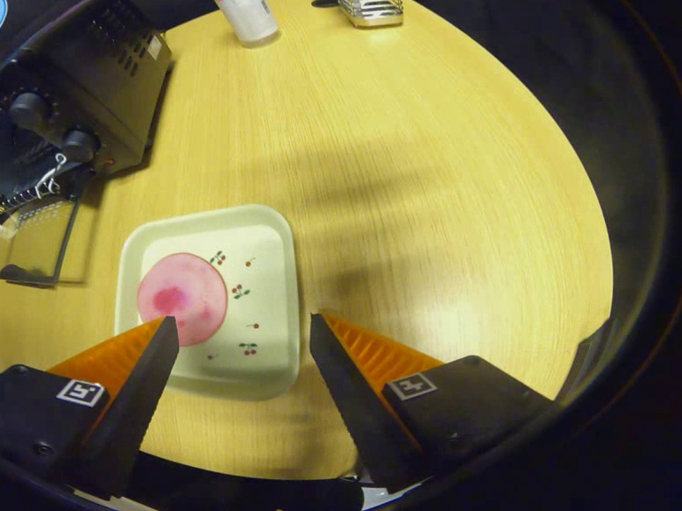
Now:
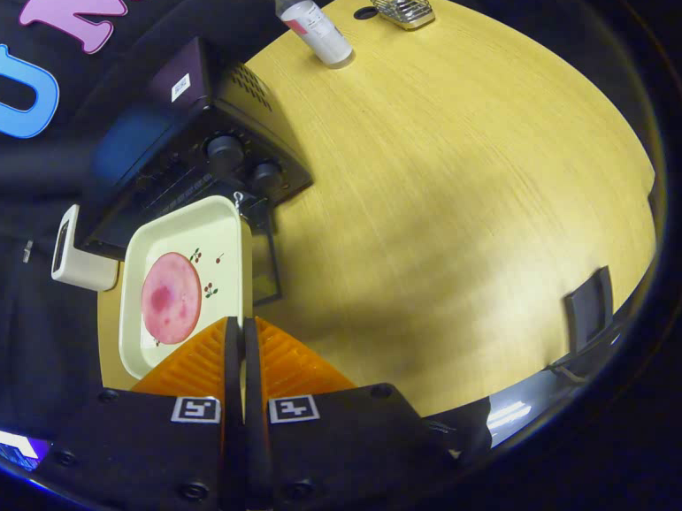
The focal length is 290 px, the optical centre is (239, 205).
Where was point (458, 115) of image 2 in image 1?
[346, 131]
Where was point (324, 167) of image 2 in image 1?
[166, 151]
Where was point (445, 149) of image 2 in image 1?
[301, 168]
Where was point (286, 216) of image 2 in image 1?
[111, 193]
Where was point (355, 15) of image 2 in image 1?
[313, 2]
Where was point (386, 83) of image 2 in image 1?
[285, 74]
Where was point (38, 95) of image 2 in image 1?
out of view
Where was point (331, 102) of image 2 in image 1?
[217, 81]
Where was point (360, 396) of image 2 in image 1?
on the gripper
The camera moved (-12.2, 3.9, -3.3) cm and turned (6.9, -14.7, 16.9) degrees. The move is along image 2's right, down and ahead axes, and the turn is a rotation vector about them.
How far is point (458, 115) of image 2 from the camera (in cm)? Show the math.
Same point in image 1: (346, 131)
Lens distortion: too large to triangulate
Estimated depth ≈ 24.2 cm
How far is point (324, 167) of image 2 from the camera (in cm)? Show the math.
Same point in image 1: (166, 151)
Lens distortion: too large to triangulate
Estimated depth ≈ 36.3 cm
